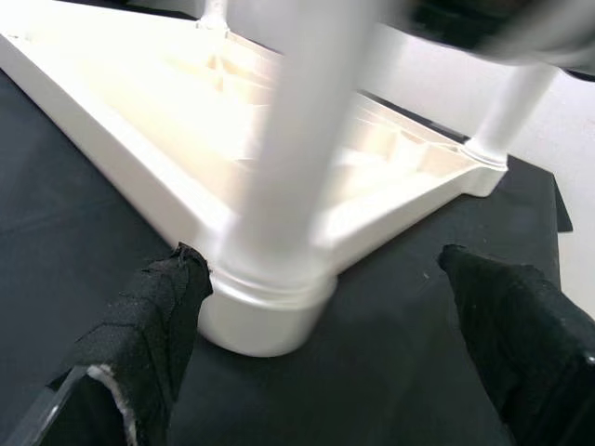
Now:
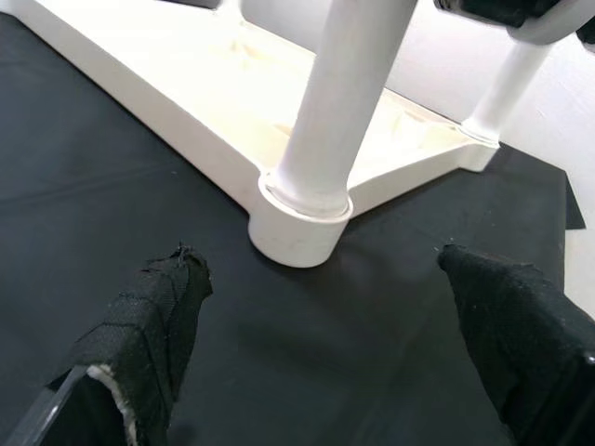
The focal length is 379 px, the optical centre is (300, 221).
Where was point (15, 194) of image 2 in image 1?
out of view
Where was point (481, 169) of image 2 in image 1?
[487, 194]
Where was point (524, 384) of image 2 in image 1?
on the gripper
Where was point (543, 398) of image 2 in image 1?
on the gripper
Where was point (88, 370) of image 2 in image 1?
on the gripper
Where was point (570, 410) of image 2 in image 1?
on the gripper
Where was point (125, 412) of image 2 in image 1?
on the gripper
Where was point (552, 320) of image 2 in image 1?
on the gripper
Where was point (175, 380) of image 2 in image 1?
on the gripper
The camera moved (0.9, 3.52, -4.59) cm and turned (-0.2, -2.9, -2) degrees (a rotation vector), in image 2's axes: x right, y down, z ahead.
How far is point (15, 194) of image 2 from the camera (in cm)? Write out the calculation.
In image 1: out of view, so can't triangulate
Depth ≈ 20.0 cm
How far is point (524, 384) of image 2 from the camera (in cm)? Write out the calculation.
In image 1: it moves with the camera, so can't triangulate
Depth ≈ 6.7 cm
